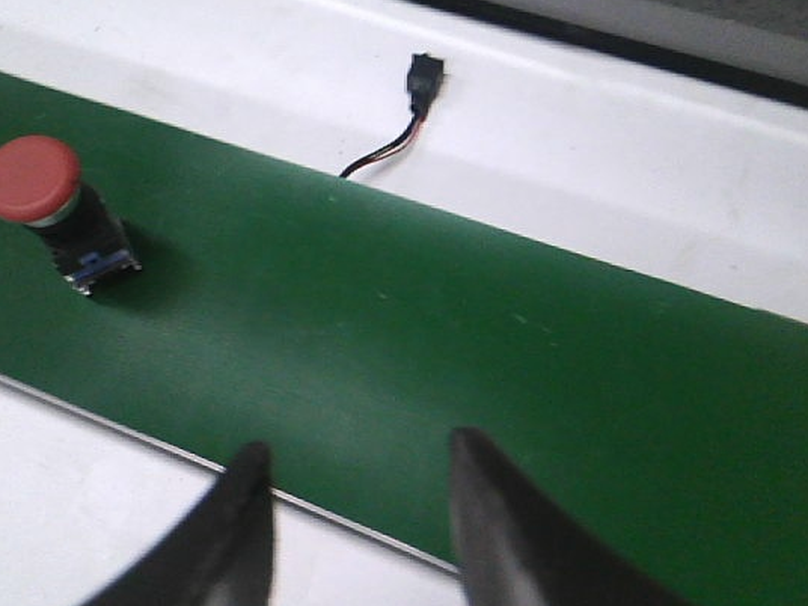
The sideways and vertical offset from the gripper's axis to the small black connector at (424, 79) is 3.6 centimeters right and 3.4 centimeters up.
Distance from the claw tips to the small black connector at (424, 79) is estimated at 36.8 centimeters.
